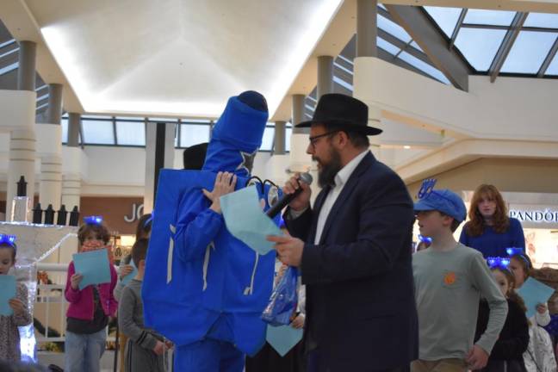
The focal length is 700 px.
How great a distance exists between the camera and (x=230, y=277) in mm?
2770

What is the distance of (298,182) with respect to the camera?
8.07 feet

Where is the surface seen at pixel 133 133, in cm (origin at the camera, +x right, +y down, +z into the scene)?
(-582, -211, 2800)

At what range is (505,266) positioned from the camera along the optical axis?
14.9 feet

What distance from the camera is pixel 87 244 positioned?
557 centimetres

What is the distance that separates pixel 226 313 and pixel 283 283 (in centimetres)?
41

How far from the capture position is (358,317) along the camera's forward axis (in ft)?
7.41

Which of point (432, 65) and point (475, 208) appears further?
point (432, 65)

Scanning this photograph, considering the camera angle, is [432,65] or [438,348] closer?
[438,348]

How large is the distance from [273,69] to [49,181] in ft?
22.3

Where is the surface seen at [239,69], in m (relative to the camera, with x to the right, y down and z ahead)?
(-1.05, -3.13, 18.81)

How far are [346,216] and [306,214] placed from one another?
29cm

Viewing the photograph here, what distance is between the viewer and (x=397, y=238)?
89.9 inches

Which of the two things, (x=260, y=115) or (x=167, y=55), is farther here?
(x=167, y=55)

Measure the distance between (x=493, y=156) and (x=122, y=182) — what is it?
16.9 m

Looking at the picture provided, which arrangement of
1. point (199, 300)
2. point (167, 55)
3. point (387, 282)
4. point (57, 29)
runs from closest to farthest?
point (387, 282) < point (199, 300) < point (57, 29) < point (167, 55)

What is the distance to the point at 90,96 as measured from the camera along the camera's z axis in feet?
68.4

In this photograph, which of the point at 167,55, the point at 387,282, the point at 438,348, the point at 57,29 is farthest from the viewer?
the point at 167,55

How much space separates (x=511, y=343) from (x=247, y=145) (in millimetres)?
1963

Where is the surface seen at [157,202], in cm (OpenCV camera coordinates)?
(-48, 7, 278)

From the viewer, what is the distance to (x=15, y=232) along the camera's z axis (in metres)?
7.60

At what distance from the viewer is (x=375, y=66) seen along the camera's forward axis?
1159cm

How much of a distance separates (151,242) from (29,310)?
8.64ft
